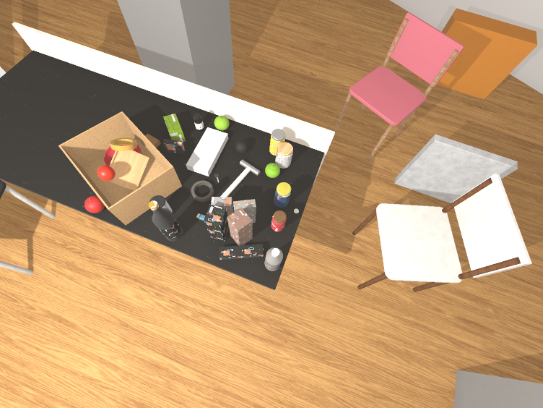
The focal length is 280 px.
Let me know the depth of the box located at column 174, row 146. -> 1.37 metres.
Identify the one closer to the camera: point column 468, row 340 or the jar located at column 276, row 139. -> The jar located at column 276, row 139.
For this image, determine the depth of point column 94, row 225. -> 1.93 metres.
